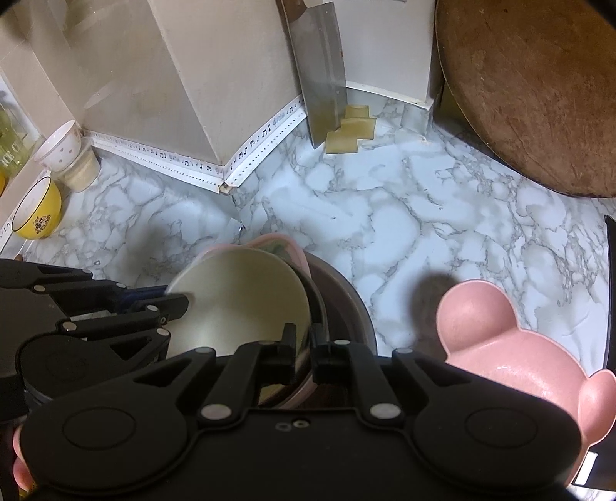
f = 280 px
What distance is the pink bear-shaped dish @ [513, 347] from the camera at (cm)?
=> 18.1 centimetres
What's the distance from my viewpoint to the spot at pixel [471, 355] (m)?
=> 0.191 metres
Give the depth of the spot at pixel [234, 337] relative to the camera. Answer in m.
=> 0.183 metres
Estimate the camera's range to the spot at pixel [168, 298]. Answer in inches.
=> 6.8 inches
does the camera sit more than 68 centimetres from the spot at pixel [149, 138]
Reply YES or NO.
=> NO
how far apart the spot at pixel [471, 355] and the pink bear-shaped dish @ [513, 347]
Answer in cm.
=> 4.0 centimetres
